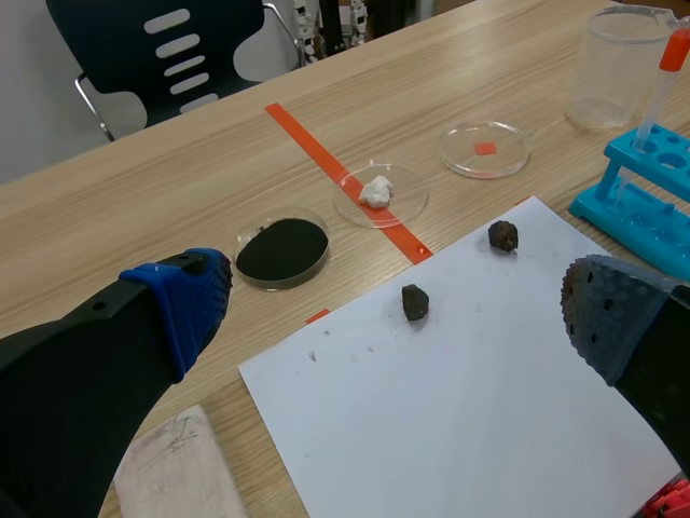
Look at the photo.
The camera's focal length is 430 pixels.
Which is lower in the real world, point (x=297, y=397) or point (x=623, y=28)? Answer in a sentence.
It's point (x=297, y=397).
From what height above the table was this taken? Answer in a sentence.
It's 28.0 cm up.
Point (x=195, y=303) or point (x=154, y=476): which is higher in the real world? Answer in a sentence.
It's point (x=195, y=303).
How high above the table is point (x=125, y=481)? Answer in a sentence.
Its height is 1.6 cm.
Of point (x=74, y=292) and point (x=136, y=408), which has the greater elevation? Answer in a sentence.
It's point (x=136, y=408).
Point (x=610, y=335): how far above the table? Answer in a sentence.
Its height is 19.2 cm.
